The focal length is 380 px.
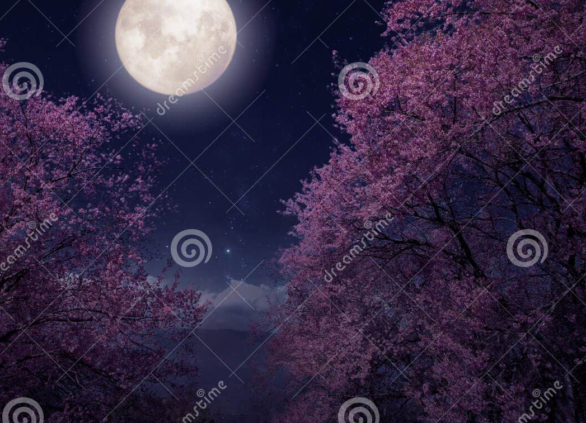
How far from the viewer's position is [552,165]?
11730mm

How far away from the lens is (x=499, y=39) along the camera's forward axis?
29.5ft

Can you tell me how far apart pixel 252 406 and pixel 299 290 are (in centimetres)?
2016

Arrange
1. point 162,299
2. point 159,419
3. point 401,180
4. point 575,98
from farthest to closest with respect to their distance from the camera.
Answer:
point 159,419
point 162,299
point 401,180
point 575,98

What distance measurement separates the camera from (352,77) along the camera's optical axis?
12.0 metres

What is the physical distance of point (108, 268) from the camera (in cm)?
1258

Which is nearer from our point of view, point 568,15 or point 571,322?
point 568,15

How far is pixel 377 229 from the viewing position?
13.5 meters

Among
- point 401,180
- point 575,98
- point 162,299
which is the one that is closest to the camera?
point 575,98

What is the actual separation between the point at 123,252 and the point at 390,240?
964cm

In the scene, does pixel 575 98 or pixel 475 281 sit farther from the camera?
pixel 475 281

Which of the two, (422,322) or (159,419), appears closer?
(422,322)

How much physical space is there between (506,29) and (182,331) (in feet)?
46.0

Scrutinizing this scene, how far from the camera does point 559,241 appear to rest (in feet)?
38.1

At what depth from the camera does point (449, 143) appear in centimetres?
928

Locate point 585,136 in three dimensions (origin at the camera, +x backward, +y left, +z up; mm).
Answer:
(-10668, -7948, 2093)

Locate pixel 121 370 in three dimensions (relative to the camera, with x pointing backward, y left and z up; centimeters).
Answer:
(-1272, 563, -513)

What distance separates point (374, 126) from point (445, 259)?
20.4ft

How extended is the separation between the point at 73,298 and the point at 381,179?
33.0ft

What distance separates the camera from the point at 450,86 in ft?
32.9

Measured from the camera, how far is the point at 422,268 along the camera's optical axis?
15789 millimetres

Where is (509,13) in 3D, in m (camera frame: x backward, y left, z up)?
(-8.69, -4.99, 4.60)

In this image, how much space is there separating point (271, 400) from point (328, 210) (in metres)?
25.8
